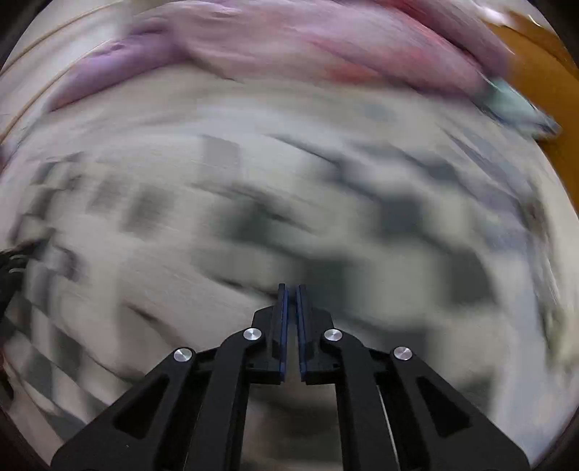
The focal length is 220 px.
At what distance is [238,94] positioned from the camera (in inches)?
11.94

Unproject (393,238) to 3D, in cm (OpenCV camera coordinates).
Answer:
(8.2, 0.2, 16.2)

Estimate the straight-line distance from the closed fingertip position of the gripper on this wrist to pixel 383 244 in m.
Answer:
0.082

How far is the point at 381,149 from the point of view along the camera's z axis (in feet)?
0.714

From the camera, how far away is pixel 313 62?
290 millimetres

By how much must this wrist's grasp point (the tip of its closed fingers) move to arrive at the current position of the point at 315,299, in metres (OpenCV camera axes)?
(0.015, 0.003, 0.007)

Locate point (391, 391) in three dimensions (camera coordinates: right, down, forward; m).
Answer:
(0.034, 0.052, 0.056)

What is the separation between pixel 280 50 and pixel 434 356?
1.531ft

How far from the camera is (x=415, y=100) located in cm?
28.6

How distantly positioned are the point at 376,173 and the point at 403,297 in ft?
0.395

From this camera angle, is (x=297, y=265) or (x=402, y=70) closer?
(x=297, y=265)

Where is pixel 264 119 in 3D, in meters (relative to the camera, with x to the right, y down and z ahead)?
(-0.031, -0.146, 0.250)

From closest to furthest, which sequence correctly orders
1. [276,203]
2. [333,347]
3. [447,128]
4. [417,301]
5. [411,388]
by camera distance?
[411,388] < [333,347] < [417,301] < [276,203] < [447,128]

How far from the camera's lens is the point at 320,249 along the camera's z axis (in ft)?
0.516

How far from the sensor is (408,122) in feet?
0.816

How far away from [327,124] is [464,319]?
248mm

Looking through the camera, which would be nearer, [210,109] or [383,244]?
[383,244]

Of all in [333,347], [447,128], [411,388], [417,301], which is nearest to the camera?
[411,388]

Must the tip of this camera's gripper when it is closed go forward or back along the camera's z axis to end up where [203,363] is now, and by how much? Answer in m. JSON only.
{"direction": "back", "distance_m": 0.061}

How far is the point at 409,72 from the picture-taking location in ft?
0.975

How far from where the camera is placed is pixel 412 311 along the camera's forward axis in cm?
13.4

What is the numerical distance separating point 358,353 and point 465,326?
0.432 ft

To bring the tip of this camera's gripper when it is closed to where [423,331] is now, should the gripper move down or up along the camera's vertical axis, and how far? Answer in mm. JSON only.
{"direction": "down", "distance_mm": 30}

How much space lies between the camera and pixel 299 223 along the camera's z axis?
17.0 cm

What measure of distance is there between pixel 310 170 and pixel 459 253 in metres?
0.157

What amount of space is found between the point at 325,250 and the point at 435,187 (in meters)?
0.142

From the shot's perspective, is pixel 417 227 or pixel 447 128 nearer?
pixel 417 227
